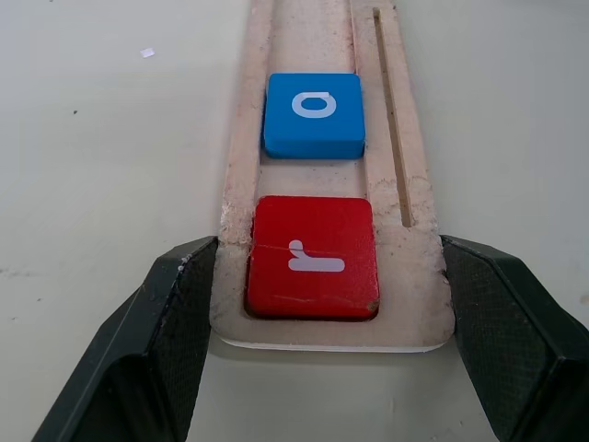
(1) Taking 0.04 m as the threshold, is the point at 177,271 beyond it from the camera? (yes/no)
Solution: yes
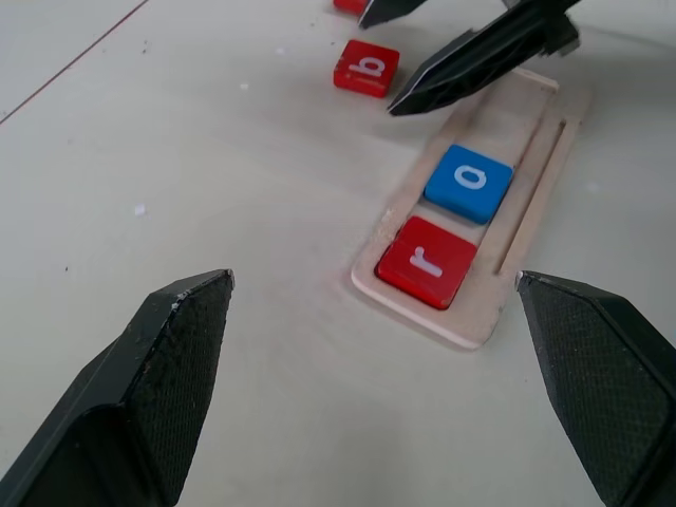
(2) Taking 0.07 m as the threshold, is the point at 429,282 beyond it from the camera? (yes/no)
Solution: yes
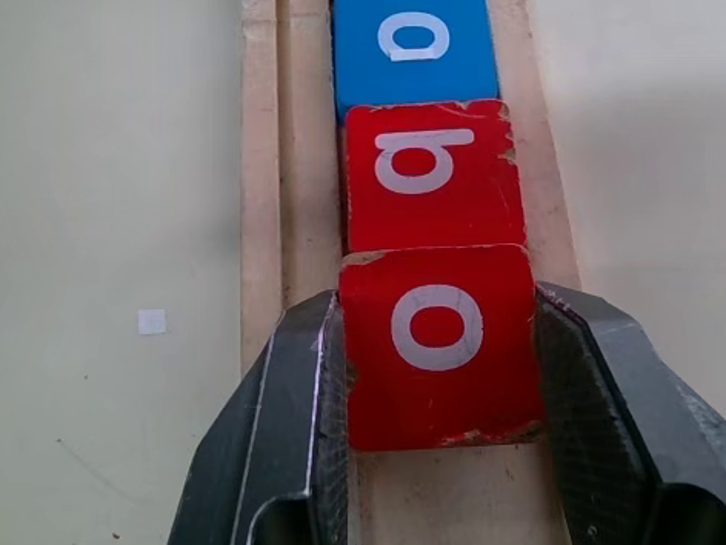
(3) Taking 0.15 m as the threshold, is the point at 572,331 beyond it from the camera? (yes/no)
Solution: no
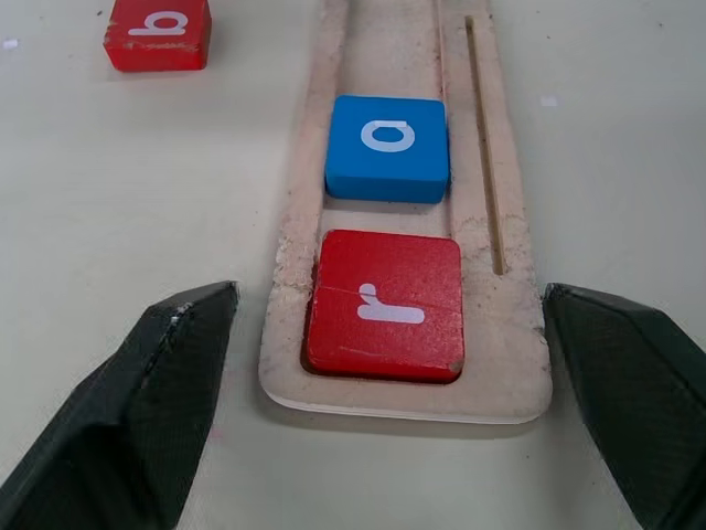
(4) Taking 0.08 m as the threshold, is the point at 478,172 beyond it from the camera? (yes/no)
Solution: yes
